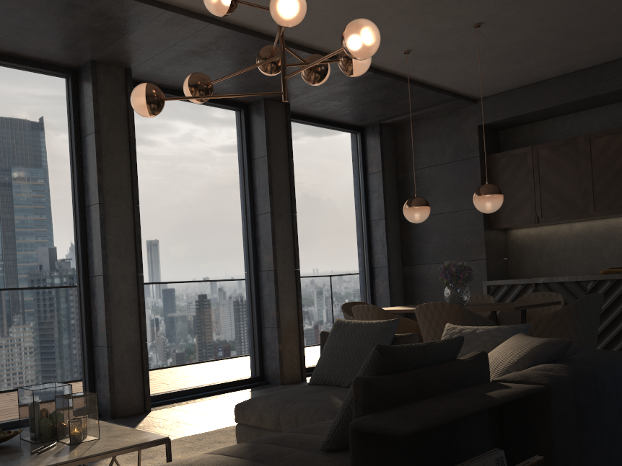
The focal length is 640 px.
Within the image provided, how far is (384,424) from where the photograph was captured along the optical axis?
1872mm

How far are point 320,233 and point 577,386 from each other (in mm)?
5171

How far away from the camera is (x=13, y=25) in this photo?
4.66 meters

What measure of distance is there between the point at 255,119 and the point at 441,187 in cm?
247

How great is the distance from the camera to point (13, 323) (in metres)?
4.98

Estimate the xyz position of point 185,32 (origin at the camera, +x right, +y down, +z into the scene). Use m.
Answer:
(-0.96, -1.53, 4.99)

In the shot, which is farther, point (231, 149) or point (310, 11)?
point (231, 149)

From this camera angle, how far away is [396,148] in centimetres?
834

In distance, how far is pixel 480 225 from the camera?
24.4 feet

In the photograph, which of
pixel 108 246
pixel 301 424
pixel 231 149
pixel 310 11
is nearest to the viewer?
pixel 301 424

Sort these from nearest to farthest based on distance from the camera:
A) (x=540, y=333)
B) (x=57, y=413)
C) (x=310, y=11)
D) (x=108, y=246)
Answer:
1. (x=57, y=413)
2. (x=540, y=333)
3. (x=310, y=11)
4. (x=108, y=246)

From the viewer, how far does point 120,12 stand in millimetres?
4581

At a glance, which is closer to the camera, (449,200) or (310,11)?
(310,11)

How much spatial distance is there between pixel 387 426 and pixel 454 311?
2748 mm

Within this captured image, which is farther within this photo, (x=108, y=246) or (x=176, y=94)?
(x=176, y=94)

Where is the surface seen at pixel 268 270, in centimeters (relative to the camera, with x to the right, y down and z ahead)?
(-45, 40, 667)

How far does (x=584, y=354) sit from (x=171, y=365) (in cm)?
400

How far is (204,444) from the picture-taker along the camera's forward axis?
159 inches

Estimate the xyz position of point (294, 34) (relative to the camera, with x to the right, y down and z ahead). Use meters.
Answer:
(-0.13, -1.60, 5.32)

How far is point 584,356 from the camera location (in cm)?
298

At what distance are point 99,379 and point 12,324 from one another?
0.84 metres

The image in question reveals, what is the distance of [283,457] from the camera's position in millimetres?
2243

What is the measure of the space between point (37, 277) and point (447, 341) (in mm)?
3871
